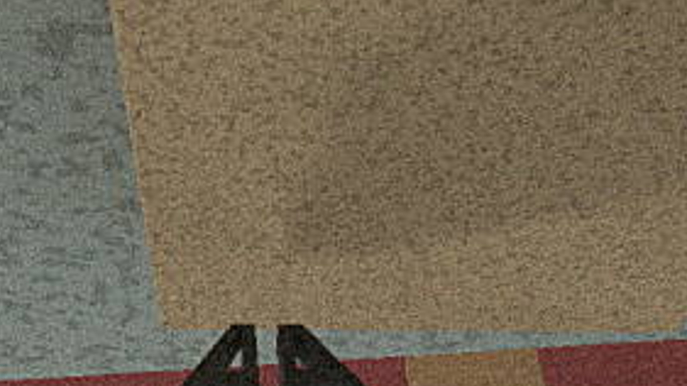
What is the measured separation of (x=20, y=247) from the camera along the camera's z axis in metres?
0.173

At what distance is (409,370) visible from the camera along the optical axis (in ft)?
4.609

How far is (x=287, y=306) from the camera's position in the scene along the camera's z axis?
0.153 metres

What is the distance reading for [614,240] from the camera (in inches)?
5.51

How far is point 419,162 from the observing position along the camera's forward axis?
0.385 ft
